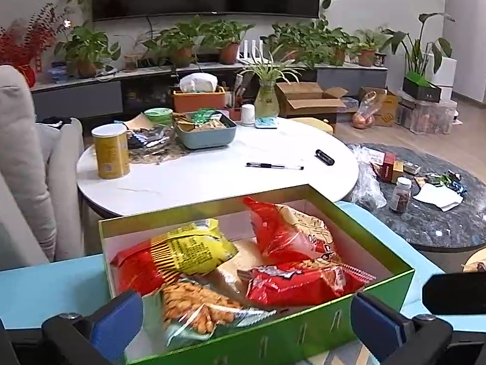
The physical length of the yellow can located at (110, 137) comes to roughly 0.130m.
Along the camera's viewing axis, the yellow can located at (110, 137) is 0.811m out.
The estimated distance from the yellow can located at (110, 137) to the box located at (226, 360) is 0.673m.
